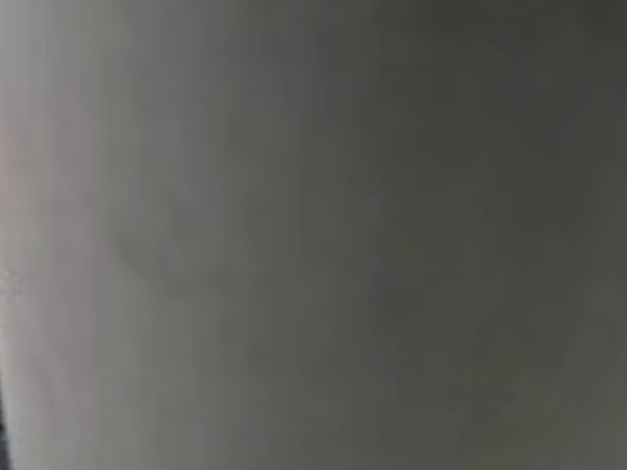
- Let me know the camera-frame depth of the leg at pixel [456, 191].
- 4.3 centimetres
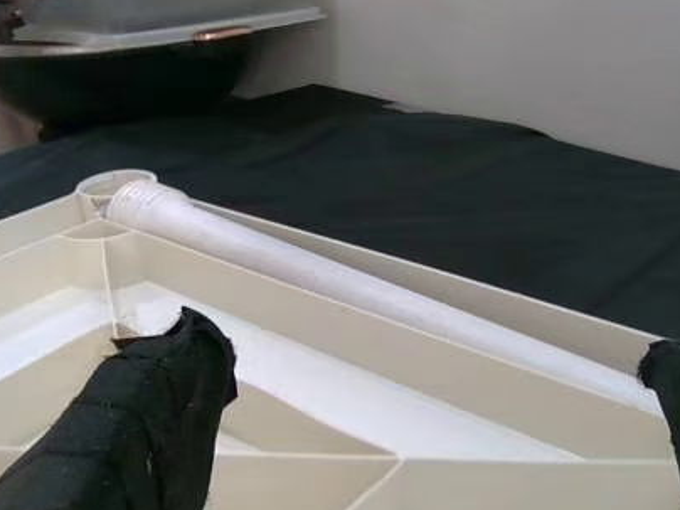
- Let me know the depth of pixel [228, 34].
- 75.9 centimetres
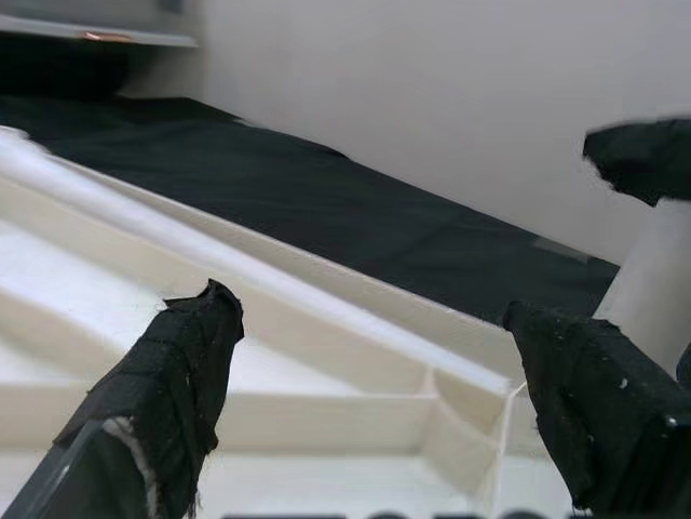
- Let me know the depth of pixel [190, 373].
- 7.4 centimetres
